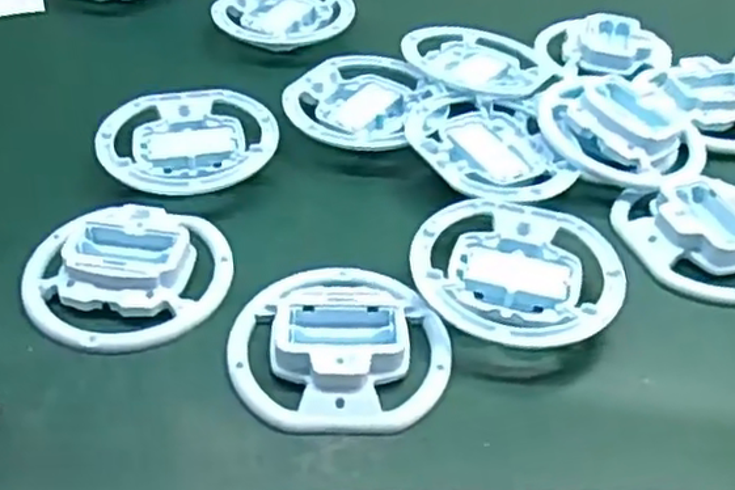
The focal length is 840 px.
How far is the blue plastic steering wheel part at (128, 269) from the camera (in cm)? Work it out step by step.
Edge pixels: (21, 277), (233, 277)
Actual size ≈ 10.7 cm
Size in the image = 233 - 21 = 212 px
Distance = focal length × actual size / size in the image = 840 × 10.7 / 212 = 42.4 cm
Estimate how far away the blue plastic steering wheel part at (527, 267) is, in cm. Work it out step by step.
Edge pixels: (409, 250), (625, 298)
Actual size ≈ 11.4 cm
Size in the image = √((625 - 409)² + (298 - 250)²) = 221 px
Distance = focal length × actual size / size in the image = 840 × 11.4 / 221 = 43.3 cm
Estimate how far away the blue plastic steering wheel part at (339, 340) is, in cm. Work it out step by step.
Edge pixels: (226, 350), (452, 350)
Actual size ≈ 10.7 cm
Size in the image = 452 - 226 = 226 px
Distance = focal length × actual size / size in the image = 840 × 10.7 / 226 = 39.8 cm
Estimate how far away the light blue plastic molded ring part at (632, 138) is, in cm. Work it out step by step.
Edge pixels: (538, 99), (703, 167)
Actual size ≈ 11.0 cm
Size in the image = √((703 - 538)² + (167 - 99)²) = 178 px
Distance = focal length × actual size / size in the image = 840 × 11.0 / 178 = 51.9 cm
